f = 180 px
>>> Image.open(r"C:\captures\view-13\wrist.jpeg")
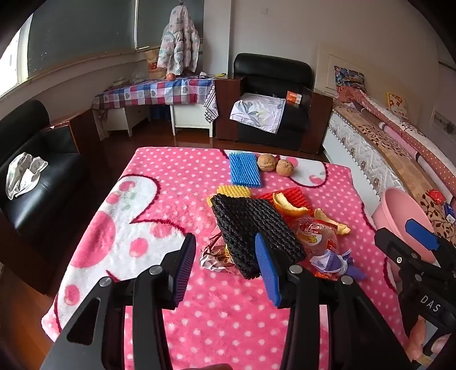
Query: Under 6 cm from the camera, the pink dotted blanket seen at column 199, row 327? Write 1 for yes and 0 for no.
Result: 0
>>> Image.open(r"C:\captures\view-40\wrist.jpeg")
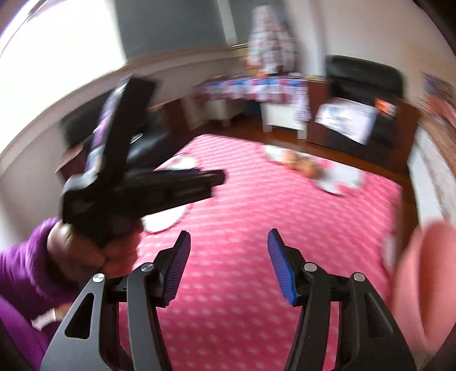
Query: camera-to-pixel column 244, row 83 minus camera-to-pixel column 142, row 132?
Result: About 21.0 cm
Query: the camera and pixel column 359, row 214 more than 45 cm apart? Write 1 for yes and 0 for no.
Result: 0
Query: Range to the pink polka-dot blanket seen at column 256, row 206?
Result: About 28.5 cm
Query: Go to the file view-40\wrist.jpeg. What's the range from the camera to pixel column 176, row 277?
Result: About 8.5 cm
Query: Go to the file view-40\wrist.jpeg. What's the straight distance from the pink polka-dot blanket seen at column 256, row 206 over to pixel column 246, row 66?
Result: About 183.8 cm
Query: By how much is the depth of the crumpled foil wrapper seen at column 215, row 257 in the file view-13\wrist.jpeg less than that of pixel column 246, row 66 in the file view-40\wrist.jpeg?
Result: 136.1 cm
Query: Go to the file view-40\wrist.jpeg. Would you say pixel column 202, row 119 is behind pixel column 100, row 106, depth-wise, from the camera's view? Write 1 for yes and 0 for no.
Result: 1
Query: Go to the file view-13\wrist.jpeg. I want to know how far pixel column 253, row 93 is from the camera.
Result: About 139.1 cm
